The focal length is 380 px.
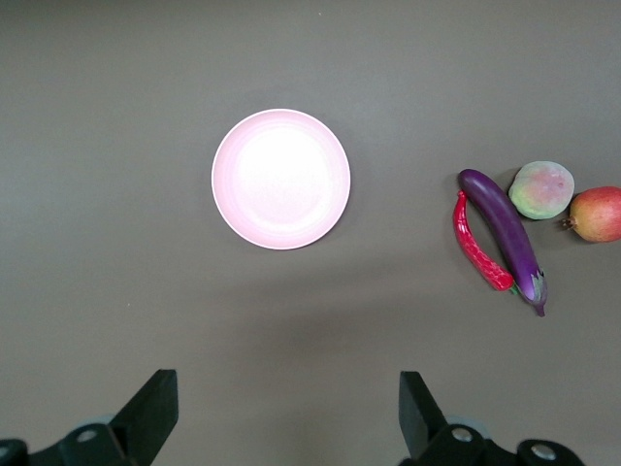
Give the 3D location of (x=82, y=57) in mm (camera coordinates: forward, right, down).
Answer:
(538, -333, -259)

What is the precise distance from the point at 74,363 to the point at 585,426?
0.822 metres

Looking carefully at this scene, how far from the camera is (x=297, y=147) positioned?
1.764 ft

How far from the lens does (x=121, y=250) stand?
1.887 feet

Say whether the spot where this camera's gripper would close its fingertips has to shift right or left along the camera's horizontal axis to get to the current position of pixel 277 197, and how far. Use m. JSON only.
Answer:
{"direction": "left", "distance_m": 0.043}

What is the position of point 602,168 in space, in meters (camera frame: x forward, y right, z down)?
(0.539, 0.417, -0.099)

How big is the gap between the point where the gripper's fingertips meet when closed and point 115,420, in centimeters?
7.1

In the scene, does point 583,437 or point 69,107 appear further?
point 583,437

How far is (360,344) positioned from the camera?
58.3 centimetres

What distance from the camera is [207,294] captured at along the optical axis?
580 mm

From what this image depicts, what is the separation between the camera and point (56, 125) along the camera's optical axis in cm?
55.2

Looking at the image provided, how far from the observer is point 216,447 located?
0.614m

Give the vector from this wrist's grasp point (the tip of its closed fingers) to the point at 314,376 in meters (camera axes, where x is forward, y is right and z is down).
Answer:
(0.428, 0.012, 0.157)

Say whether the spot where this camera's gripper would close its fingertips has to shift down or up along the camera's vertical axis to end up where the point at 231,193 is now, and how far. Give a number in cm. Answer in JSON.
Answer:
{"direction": "up", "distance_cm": 12.5}

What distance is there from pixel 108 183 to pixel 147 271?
0.145m

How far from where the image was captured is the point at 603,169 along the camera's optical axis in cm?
53.9

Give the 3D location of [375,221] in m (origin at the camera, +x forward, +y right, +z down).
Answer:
(0.558, 0.091, -0.023)

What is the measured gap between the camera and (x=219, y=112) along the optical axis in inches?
21.36

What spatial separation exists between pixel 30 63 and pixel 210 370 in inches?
20.77

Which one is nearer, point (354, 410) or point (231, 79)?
point (231, 79)

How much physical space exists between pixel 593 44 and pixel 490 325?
42.2cm

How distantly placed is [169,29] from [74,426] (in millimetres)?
644

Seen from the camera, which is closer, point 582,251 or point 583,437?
point 582,251

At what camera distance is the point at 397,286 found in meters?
0.570

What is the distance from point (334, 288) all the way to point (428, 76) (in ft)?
1.100
